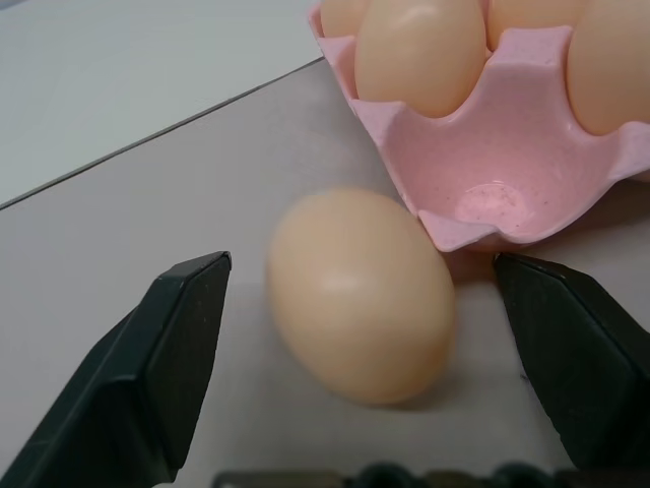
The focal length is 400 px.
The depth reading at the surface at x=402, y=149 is 102 millimeters.
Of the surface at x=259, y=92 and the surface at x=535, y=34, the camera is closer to the surface at x=535, y=34.
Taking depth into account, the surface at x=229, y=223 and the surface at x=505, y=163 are 85 millimeters apart.
